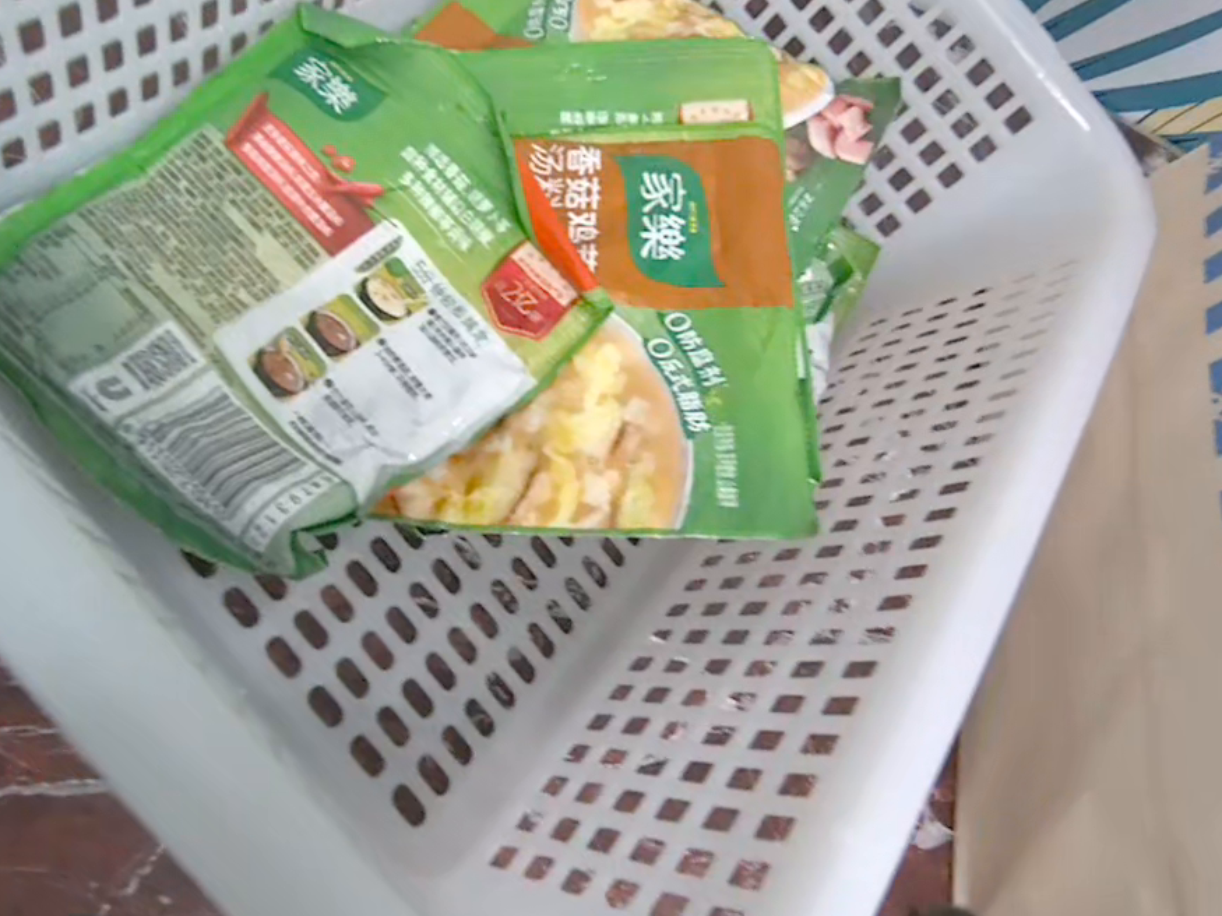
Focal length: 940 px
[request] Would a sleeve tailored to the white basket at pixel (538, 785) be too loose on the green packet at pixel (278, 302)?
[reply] yes
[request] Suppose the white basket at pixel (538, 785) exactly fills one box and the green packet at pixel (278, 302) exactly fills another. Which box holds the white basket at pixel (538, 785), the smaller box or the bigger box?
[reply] the bigger box
